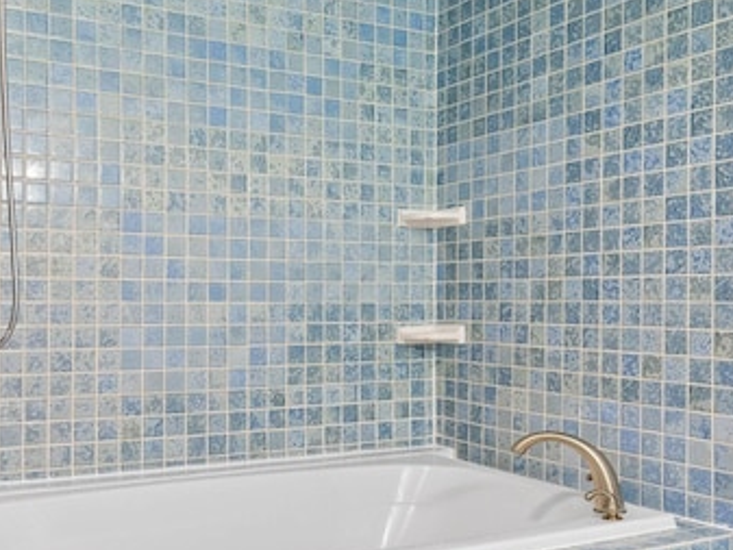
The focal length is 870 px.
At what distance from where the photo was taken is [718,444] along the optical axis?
2.27m

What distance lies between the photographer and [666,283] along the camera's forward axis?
7.89 ft

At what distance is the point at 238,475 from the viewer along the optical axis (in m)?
2.58

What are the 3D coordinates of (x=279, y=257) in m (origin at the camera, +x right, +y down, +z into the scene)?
(-0.29, -0.06, 2.83)

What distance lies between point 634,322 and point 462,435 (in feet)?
2.70

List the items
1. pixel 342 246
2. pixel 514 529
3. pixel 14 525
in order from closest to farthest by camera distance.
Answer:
1. pixel 14 525
2. pixel 514 529
3. pixel 342 246

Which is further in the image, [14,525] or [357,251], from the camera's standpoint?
[357,251]

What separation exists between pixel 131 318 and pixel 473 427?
48.3 inches

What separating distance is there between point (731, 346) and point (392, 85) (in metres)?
1.44

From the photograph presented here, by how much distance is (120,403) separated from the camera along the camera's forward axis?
2.52m

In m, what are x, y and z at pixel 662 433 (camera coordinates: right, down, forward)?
(0.78, 0.43, 2.40)

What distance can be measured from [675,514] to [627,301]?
0.58 metres

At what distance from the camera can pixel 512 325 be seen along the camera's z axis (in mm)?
2861

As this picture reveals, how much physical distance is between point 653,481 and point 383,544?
816 millimetres

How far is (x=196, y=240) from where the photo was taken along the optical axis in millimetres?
2674

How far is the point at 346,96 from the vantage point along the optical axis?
2986 mm

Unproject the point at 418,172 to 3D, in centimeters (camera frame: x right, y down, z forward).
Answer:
(18, -36, 316)

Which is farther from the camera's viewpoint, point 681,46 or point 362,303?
point 362,303

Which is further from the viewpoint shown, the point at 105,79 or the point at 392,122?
the point at 392,122

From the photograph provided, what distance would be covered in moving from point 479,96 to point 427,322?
2.64ft

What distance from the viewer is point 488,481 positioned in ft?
8.72

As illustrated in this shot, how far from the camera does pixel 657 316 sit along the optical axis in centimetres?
242

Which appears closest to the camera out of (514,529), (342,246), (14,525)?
(14,525)
